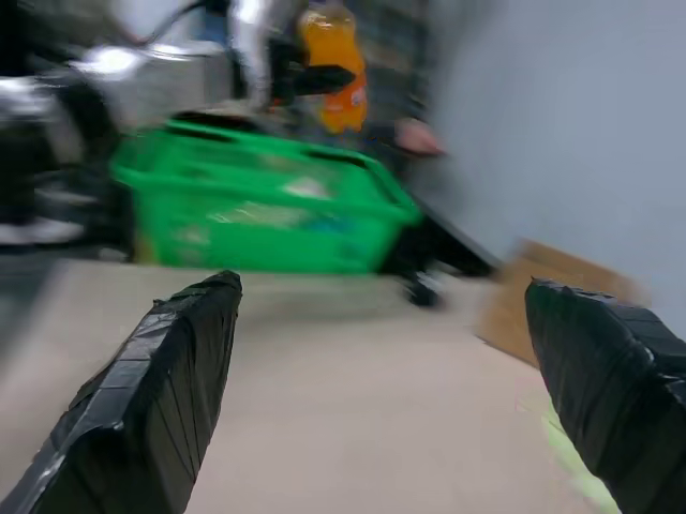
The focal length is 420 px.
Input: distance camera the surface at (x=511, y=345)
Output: ~0.547 metres
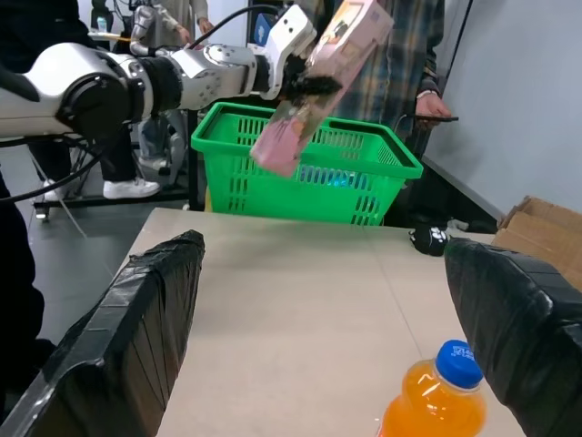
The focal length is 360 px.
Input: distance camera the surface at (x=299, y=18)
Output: ~0.429 metres
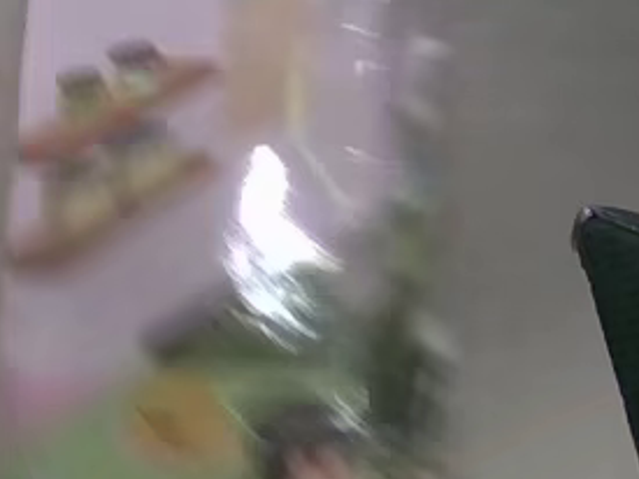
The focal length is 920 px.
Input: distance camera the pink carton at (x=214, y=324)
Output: ~0.107 metres
